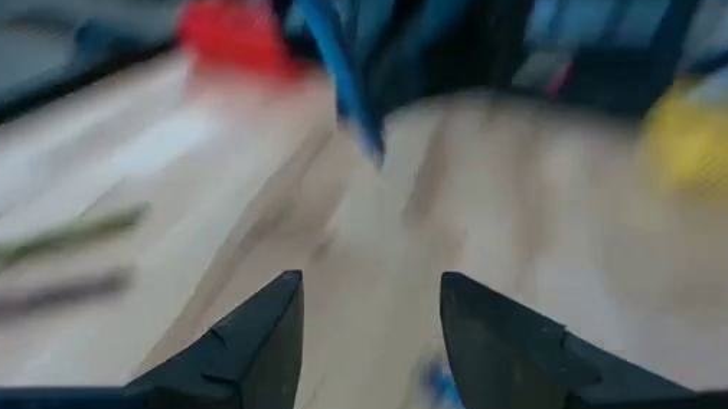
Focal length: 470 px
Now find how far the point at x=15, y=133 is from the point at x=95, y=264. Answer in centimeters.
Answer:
17.6 centimeters
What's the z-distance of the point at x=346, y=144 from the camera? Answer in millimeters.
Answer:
406 millimeters
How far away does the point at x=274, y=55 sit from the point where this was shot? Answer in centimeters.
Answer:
48.5 centimeters
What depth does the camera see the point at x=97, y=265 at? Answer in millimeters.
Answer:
245 millimeters
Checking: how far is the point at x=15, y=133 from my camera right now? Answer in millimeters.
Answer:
339 millimeters
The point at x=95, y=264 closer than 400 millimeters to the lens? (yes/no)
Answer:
yes
